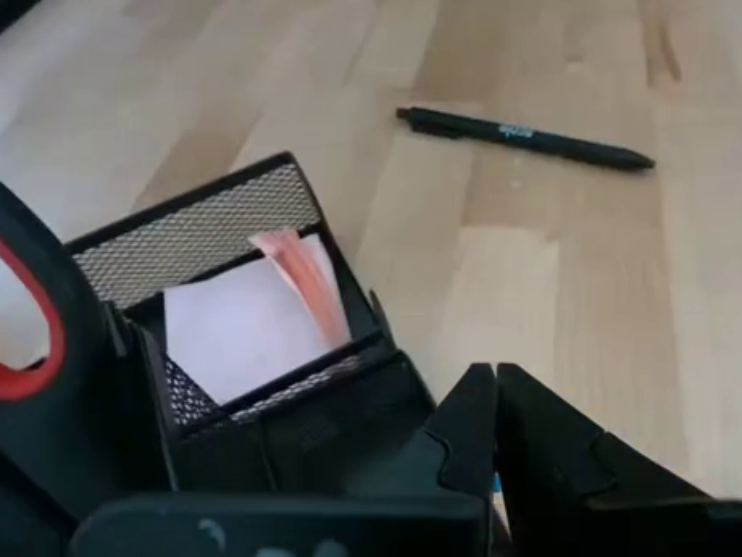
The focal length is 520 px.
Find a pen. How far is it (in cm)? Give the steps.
Location: (529, 138)
Opposite edges: (397, 116), (656, 164)
Apparent size = √((656 - 397)² + (164 - 116)²) = 263 px
True size ≈ 14.8 cm
Depth = focal length · true size / apparent size = 520 · 14.8 / 263 = 29.3 cm
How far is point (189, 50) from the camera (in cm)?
39.5
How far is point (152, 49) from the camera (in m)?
0.404
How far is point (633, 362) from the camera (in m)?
0.206
